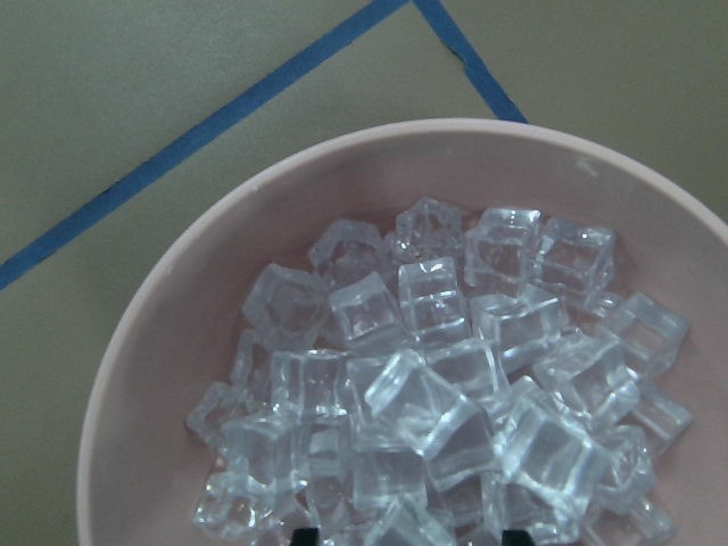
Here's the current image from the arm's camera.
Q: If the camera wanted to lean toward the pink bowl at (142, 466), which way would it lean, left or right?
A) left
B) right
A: A) left
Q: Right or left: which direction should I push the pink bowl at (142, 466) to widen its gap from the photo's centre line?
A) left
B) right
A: A) left
